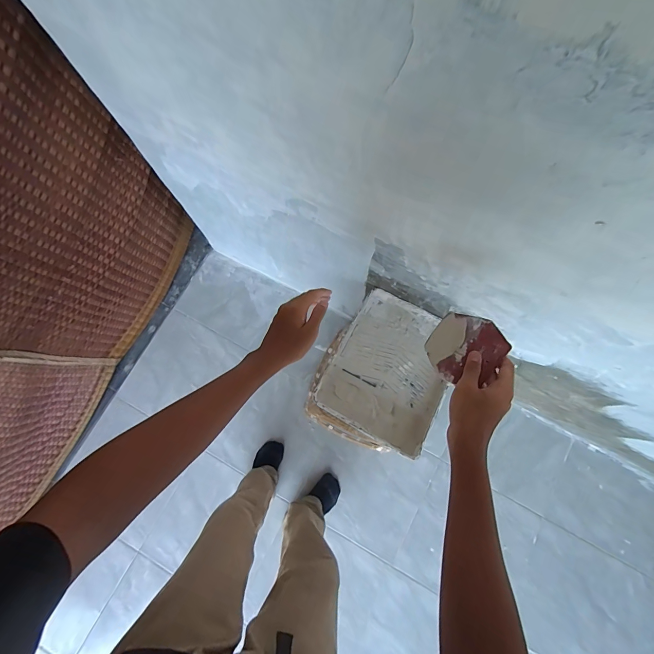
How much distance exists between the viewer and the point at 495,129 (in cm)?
34.1

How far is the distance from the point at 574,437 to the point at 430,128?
1.315 metres

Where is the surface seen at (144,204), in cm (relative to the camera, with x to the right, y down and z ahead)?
(-58.8, -39.4, 109.4)

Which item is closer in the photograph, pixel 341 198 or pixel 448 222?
pixel 448 222

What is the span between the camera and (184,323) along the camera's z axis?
1361 mm

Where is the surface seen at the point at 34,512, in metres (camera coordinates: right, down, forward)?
(-0.241, 0.153, 0.279)

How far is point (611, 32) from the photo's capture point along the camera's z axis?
0.764ft

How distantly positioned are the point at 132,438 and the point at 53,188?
834 mm

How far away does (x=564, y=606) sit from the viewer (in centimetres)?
111.8

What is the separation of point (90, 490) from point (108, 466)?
0.023 meters

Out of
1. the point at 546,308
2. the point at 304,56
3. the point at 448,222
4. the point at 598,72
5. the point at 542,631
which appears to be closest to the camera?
the point at 598,72

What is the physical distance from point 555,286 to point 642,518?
4.049ft

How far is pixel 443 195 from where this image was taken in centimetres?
47.3

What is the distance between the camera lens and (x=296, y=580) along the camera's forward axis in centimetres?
71.3

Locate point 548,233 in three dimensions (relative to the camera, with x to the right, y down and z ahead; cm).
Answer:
(28.1, -11.8, 42.9)

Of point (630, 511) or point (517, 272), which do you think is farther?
point (630, 511)

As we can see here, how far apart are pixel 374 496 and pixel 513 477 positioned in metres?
0.489

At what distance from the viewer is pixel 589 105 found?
27.8cm

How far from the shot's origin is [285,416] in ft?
4.148

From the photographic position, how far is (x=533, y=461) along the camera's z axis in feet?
3.953

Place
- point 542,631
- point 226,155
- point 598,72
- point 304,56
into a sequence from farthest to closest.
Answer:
point 542,631, point 226,155, point 304,56, point 598,72

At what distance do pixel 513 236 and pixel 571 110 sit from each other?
0.626 ft
